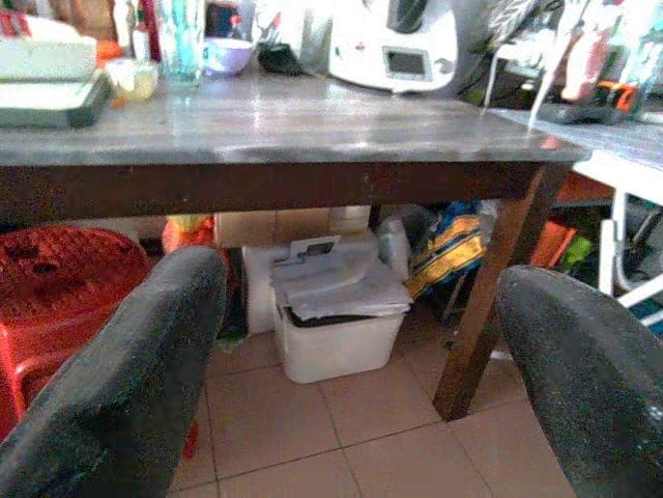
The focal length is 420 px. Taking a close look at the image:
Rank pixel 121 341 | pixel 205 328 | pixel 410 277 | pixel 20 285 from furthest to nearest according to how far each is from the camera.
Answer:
1. pixel 410 277
2. pixel 20 285
3. pixel 205 328
4. pixel 121 341

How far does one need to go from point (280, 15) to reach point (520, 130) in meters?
0.619

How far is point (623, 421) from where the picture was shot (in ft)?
0.202

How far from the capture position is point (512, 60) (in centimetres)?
106.8

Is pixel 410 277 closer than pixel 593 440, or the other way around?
pixel 593 440

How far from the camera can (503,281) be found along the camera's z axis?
102 mm

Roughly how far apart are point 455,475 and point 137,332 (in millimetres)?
1017

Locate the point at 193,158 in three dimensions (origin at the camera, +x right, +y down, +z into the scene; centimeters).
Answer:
(-15.8, -10.0, 46.4)

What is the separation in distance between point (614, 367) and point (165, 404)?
0.071 metres

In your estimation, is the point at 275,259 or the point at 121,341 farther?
the point at 275,259

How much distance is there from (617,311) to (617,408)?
0.062 feet

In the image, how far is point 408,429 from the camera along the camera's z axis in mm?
1003

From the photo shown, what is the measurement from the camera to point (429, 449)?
0.961m

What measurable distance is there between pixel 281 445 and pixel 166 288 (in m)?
0.963

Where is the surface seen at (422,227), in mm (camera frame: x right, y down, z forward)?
(257, -63, 1255)

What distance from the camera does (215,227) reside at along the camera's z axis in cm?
105.3

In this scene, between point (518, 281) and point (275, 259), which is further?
point (275, 259)

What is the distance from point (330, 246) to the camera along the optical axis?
1.122 meters

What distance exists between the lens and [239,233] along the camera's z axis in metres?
1.063

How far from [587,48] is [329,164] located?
0.741 m

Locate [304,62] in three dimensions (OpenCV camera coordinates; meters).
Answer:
(-0.082, -0.475, 1.070)

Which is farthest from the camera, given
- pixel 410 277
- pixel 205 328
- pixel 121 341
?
pixel 410 277

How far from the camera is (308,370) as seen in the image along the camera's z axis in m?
1.066
